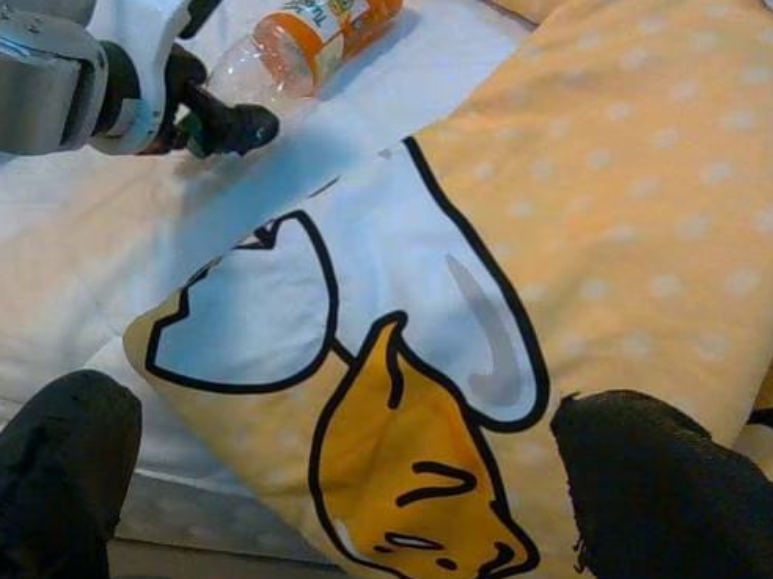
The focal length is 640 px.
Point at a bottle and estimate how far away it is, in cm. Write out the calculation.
Location: (340, 13)
Endpoints: (283, 6), (338, 68)
Size in pixels = sqrt((338 - 283)^2 + (68 - 6)^2) = 83 px
Real size ≈ 5.1 cm
Depth = focal length * real size / size in pixels = 640 * 5.1 / 83 = 39.3 cm
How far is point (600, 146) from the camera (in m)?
0.297
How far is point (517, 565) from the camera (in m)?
0.317
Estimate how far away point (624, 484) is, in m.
0.084
